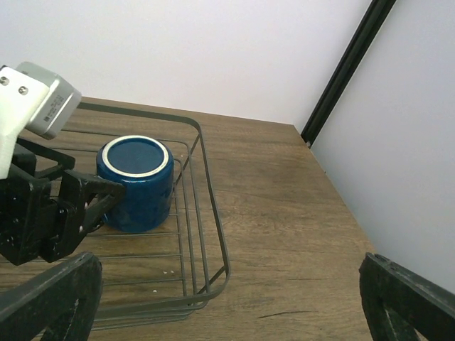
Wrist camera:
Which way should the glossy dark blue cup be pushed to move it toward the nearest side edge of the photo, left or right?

left

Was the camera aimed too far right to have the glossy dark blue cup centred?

yes

